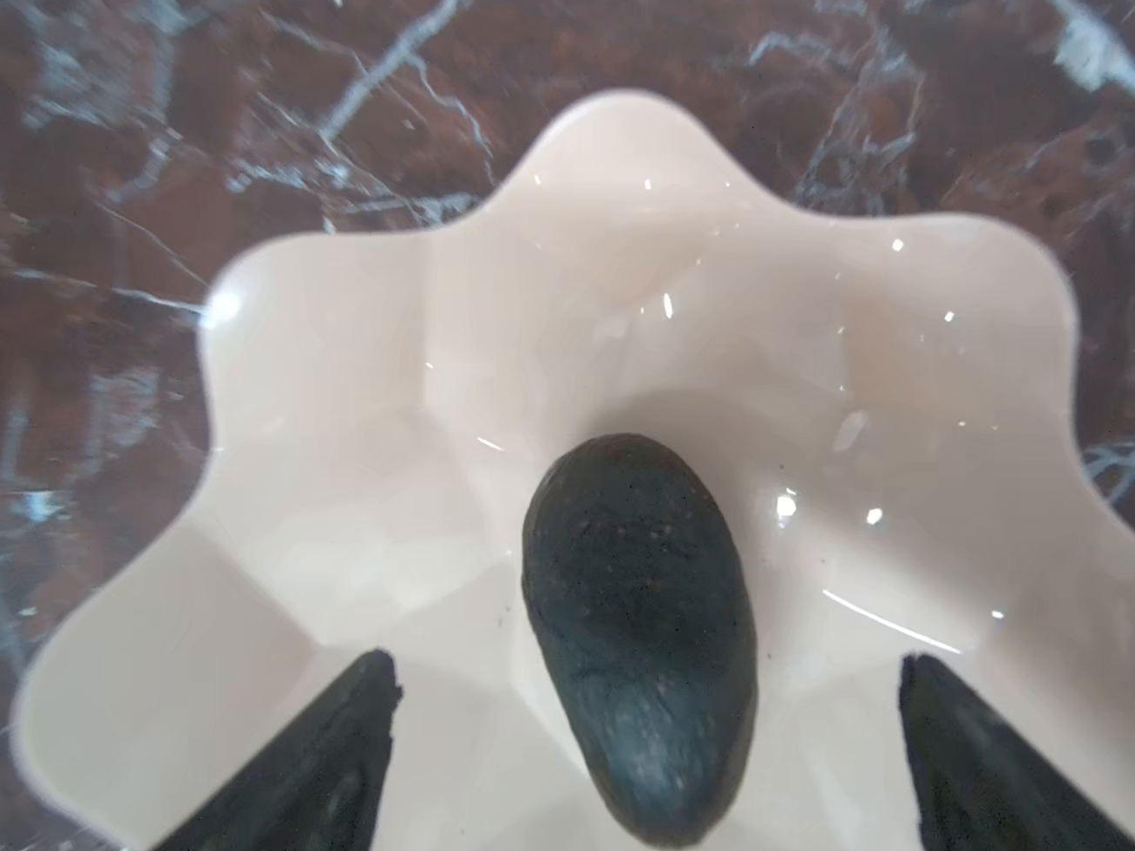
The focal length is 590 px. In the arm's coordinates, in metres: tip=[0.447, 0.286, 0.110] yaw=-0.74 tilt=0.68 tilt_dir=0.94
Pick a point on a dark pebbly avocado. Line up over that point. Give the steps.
Dark pebbly avocado: at (639, 611)
Where the gripper would land: (646, 625)
Offset right in the picture ≈ -0.002 m
Offset up in the picture ≈ 0.002 m
Picture right, in the arm's axes = (cos(yaw), sin(yaw)) = (cos(-0.74), sin(-0.74)) = (0.738, -0.674)
Picture up, in the arm's axes = (-sin(yaw), cos(yaw)) = (0.674, 0.738)
Move = offset right × picture right + offset up × picture up = -0.002 × (0.738, -0.674) + 0.002 × (0.674, 0.738) = (0.000, 0.003) m
Target = tip + move = (0.447, 0.286) + (0.000, 0.003) = (0.447, 0.289) m
Distance to move = √(0.000² + 0.003²) = 0.003 m
Already lined up (within 0.02 m)? 0.003 < 0.02, so yes
